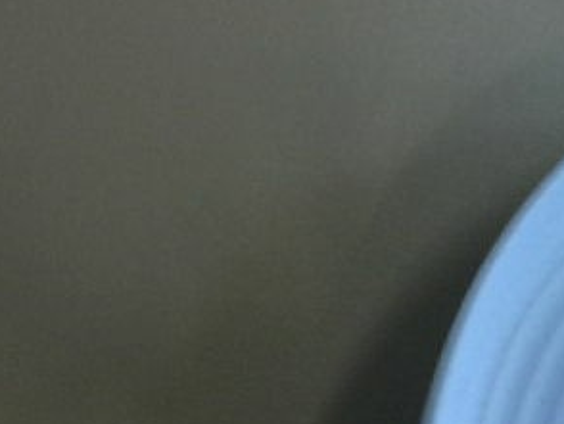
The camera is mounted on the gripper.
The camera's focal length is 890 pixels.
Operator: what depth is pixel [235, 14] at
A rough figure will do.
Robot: 0.20 m
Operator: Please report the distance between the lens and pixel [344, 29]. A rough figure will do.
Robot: 0.20 m
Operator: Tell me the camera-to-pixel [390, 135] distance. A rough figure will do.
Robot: 0.20 m
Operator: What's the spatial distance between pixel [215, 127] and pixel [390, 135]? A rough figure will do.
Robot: 0.04 m
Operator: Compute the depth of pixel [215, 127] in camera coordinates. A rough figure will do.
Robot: 0.19 m
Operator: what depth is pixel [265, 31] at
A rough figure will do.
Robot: 0.20 m
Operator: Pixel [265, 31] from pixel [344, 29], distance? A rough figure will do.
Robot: 0.02 m
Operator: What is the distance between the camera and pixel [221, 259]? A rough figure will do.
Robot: 0.19 m
